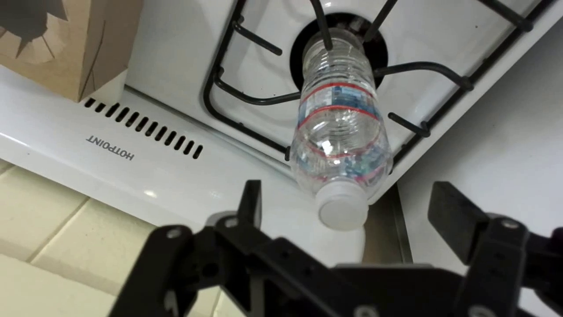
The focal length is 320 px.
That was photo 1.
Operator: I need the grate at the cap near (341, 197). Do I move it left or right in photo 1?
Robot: right
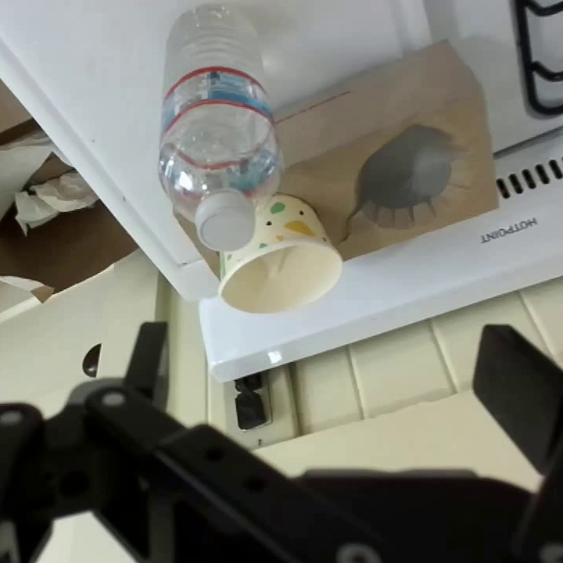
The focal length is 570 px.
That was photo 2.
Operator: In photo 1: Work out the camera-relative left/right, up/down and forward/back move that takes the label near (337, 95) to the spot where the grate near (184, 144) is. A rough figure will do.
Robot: 14 cm to the left, then 3 cm down, then 14 cm forward
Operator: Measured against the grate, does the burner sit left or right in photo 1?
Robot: right
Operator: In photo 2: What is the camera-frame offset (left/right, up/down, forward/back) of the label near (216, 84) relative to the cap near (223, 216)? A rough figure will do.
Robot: 0 cm to the left, then 7 cm up, then 3 cm forward
